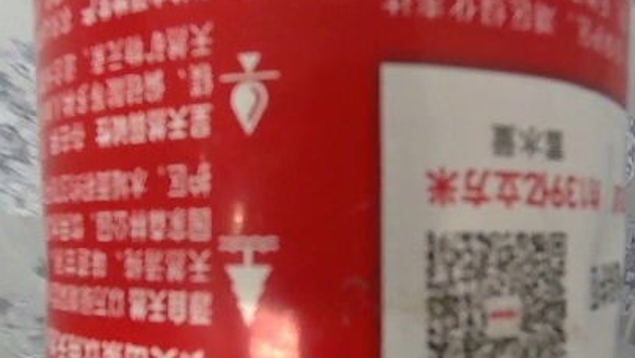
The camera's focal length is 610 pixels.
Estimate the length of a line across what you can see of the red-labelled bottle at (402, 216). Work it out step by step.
True span ≈ 5.7 cm
Endpoints: (46, 216), (623, 216)
Span in pixels = 623 − 46 = 577 px
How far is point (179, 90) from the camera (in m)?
0.05
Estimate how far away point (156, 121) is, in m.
0.05
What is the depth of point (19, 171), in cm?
28.0
